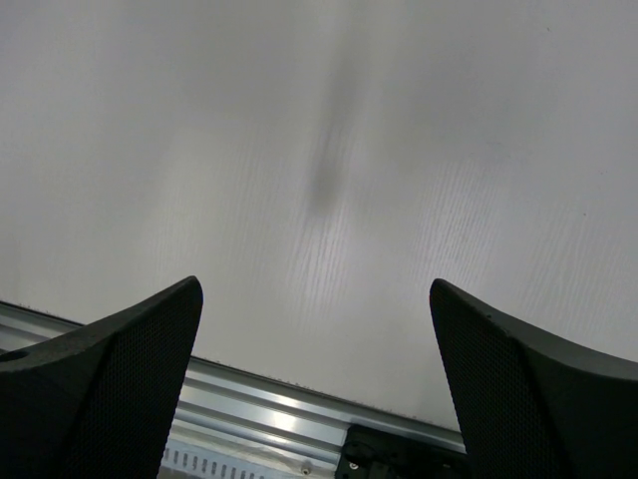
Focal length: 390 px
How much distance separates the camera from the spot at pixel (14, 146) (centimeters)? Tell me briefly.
Maybe 37.3 centimetres.
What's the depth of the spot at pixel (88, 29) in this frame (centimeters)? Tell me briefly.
34.2 centimetres from the camera.
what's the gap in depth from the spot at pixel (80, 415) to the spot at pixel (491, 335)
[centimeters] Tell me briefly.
by 2.1 centimetres
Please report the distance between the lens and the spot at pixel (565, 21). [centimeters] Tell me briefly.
It's about 29.7 centimetres away.
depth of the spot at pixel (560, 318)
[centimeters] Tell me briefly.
The spot at pixel (560, 318) sits about 34.4 centimetres away.
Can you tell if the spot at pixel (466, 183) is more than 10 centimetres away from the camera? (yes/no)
Yes.
